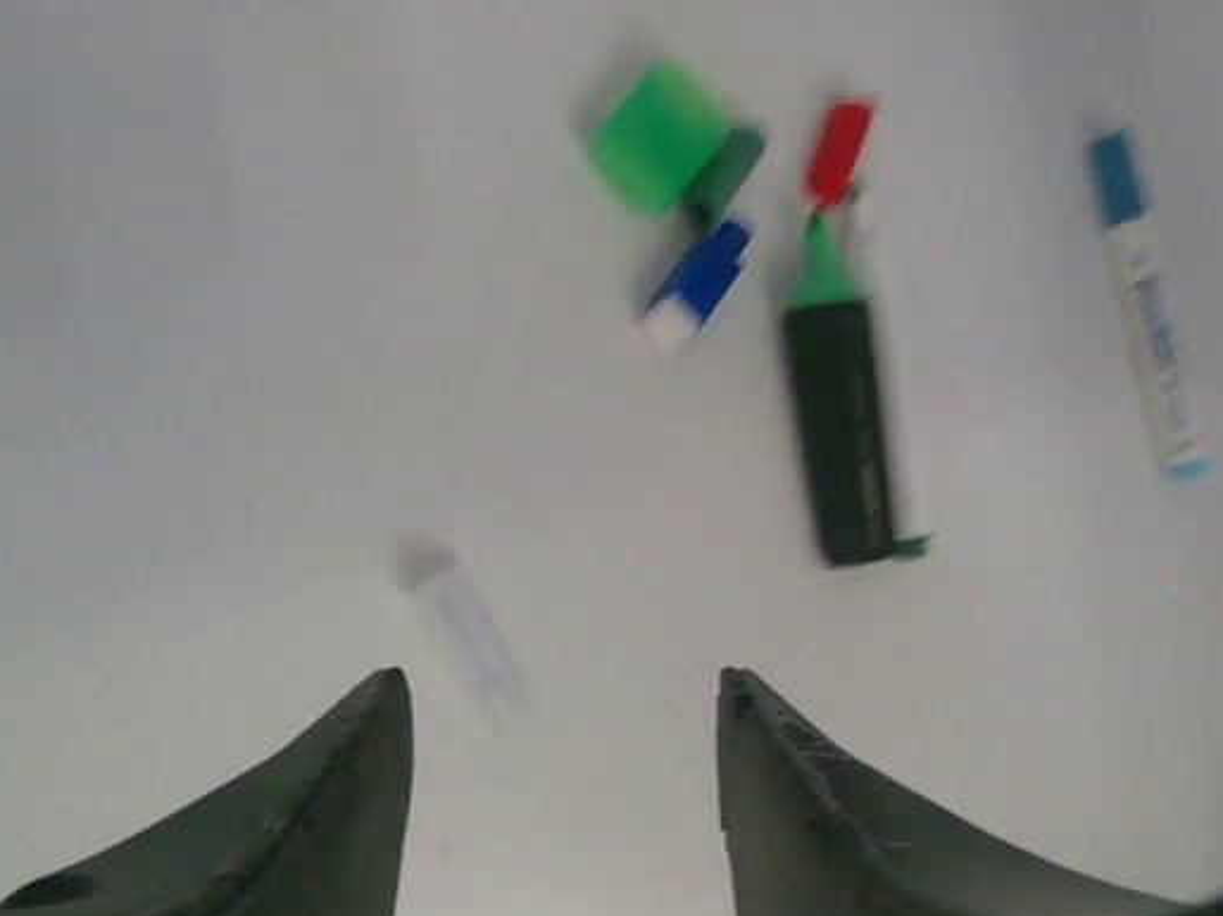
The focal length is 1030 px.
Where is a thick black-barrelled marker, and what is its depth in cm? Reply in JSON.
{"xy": [831, 341], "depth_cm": 27.9}
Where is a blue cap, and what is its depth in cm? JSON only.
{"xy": [1112, 160], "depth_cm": 34.6}
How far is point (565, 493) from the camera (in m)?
0.256
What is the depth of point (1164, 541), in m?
0.363
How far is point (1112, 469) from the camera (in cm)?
35.1
